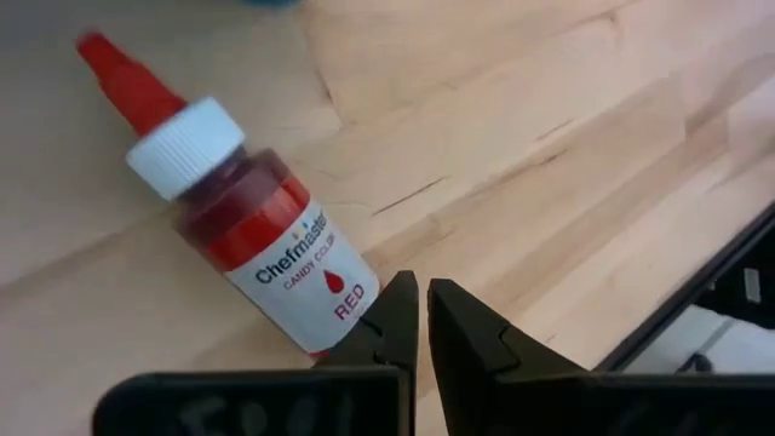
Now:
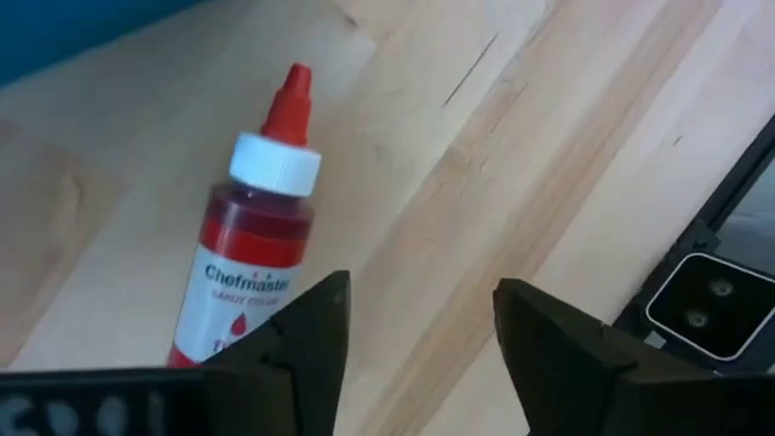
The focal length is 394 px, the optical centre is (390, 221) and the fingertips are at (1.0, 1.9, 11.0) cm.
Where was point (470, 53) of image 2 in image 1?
[418, 181]
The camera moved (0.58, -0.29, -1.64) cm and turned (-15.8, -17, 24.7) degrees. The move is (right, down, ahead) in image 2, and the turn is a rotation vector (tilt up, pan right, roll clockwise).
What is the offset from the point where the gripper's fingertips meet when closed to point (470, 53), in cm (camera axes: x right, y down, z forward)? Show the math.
Match in image 1: (418, 181)
Lens distortion: small
Without the rotation = (418, 181) rotated by (15.8, 17, -24.7) degrees = (497, 25)
Disparity in y = 25 − 53 = -28 px
Pixels from centre = 25 − 221 = -196 px
Depth = (focal length × move down − pixels from centre × move ahead) ÷ disparity = (394 × (-0.29) − (-196) × (-1.64)) ÷ (-28) = (-114.26 − 321.44) ÷ (-28) = -435.7 ÷ (-28) = 15.6 cm
Right of the camera = (x − centre x) × depth ÷ focal length = (470 − 390) × 15.6 ÷ 394 = 3.2 cm
Down from the camera = (y − centre y) × depth ÷ focal length = (53 − 221) × 15.6 ÷ 394 = -6.7 cm
From the fingertips = (right, down, depth) − fingertips = (3.2, -6.7, 15.6) − (1.0, 1.9, 11.0) = (2.2, -8.6, 4.6) cm
Between the fingers? no
